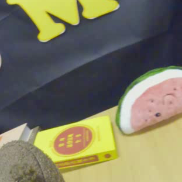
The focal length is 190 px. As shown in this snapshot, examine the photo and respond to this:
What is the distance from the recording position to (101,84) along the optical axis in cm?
82.2

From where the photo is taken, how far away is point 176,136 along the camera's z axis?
1.557 ft

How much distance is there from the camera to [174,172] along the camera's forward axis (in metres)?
0.36

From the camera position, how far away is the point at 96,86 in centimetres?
82.5

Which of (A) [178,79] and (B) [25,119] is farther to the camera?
(B) [25,119]

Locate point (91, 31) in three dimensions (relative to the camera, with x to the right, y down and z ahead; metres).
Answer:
(0.006, -0.284, 0.736)

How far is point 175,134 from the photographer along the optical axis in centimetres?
48.6

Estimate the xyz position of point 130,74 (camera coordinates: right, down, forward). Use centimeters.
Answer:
(17.2, -8.7, 81.1)

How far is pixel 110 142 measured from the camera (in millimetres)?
498

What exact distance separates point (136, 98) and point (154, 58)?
367mm

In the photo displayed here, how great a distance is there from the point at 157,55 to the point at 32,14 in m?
0.55

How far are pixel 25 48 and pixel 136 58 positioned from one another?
465mm

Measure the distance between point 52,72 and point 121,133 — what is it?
1.342ft

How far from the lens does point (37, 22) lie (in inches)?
27.87

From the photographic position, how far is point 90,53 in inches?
30.35

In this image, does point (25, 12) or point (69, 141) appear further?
point (25, 12)

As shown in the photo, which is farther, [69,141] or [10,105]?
[10,105]
